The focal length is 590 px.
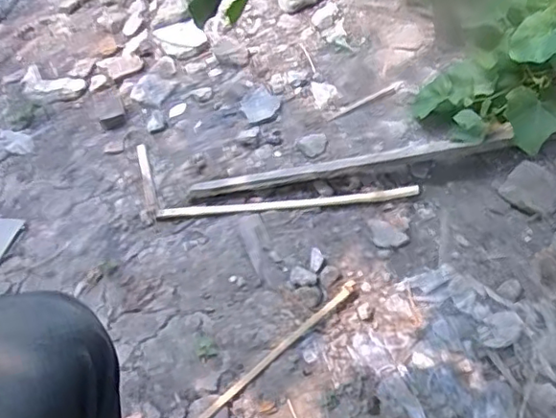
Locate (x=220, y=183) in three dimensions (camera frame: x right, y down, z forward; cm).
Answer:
(-11.4, -5.1, 119.0)

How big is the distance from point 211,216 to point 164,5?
28.54 inches

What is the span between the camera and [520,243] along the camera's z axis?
102.2cm

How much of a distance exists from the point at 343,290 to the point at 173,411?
334mm

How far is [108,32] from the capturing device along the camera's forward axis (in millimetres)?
1596

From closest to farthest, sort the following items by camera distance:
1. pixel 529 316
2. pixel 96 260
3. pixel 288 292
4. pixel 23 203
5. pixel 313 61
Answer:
pixel 529 316, pixel 288 292, pixel 96 260, pixel 23 203, pixel 313 61

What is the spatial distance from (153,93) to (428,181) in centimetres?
69.1

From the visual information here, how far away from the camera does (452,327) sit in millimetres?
937

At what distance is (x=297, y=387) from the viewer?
893 millimetres

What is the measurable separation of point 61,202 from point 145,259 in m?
0.253

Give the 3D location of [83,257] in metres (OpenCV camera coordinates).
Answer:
(-0.367, 0.092, 1.125)

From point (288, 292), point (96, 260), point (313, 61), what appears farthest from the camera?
point (313, 61)

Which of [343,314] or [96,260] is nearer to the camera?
[343,314]

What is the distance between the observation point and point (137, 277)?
1.085m

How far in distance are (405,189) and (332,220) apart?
0.149 m

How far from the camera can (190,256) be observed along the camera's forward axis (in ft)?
3.615

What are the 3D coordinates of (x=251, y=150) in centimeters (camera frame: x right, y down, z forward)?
(-5.5, -12.3, 124.4)

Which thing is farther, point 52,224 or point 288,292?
point 52,224

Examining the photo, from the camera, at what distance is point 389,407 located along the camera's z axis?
857mm

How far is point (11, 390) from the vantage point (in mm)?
394

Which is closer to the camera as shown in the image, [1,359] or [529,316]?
[1,359]

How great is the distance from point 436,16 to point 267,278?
72.1cm

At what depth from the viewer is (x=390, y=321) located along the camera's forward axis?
3.157 feet
